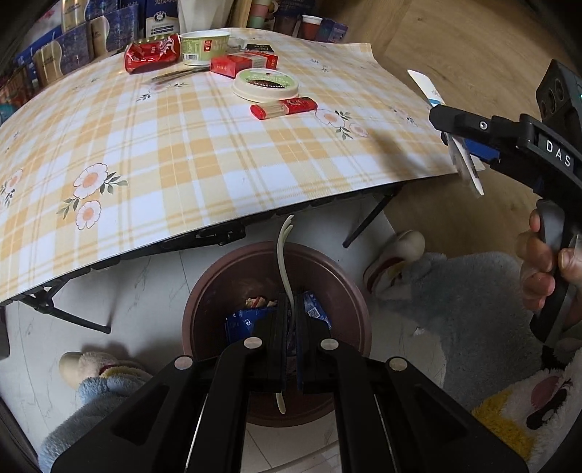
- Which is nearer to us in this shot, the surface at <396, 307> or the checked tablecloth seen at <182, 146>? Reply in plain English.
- The surface at <396, 307> and the checked tablecloth seen at <182, 146> differ in depth, and the closer of them is the checked tablecloth seen at <182, 146>.
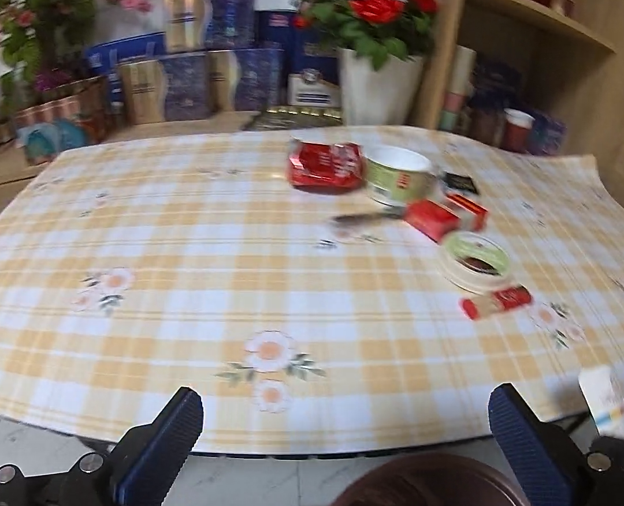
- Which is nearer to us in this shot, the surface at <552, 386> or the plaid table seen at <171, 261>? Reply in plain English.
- The surface at <552, 386> and the plaid table seen at <171, 261> differ in depth, and the closer of them is the surface at <552, 386>.
